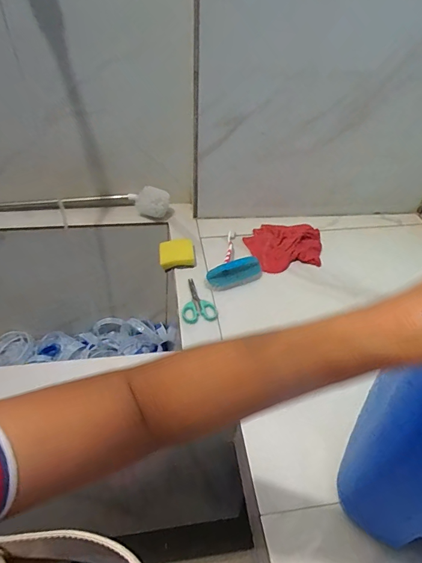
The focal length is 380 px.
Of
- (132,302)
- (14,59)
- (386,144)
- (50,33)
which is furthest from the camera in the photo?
(132,302)

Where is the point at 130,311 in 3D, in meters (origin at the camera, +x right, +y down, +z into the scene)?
(-0.243, 0.090, 1.147)

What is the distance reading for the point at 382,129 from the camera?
856 millimetres

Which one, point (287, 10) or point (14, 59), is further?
point (14, 59)

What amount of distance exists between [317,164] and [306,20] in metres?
0.302

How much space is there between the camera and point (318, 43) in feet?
2.368

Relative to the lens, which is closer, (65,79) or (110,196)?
(65,79)

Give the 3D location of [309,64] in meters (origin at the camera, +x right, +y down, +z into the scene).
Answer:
(0.194, -0.428, 0.747)

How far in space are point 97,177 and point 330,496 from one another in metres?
0.837

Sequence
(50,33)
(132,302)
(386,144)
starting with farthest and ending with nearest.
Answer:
(132,302)
(386,144)
(50,33)

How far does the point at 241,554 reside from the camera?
114.8cm

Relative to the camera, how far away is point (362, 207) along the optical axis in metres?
0.987

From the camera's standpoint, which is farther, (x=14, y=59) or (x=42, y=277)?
(x=42, y=277)

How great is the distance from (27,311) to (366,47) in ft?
3.451

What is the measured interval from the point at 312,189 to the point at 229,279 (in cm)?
34.5

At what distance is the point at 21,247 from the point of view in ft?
3.127

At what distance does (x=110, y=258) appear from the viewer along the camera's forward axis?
3.339ft

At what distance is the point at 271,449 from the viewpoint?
1.757ft

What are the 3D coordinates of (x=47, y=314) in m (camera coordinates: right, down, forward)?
(-0.476, 0.097, 1.102)

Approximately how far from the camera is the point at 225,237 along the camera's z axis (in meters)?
0.898

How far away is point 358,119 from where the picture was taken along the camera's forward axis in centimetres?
84.1

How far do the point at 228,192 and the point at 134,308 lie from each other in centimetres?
45.9

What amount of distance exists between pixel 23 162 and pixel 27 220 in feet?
0.461
